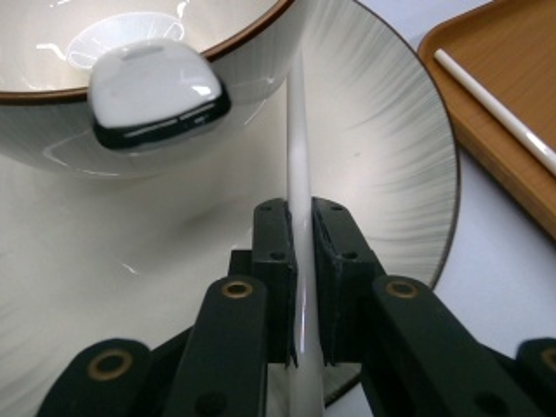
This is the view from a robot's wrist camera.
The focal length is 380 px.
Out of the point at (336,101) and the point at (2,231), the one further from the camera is the point at (336,101).
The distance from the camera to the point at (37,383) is 9.3 centimeters.
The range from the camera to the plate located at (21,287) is 11.2 centimeters.
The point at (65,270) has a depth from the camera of 11.7 centimeters.
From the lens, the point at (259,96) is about 9.6 centimeters away.
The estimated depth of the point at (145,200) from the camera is 13.0 centimeters.
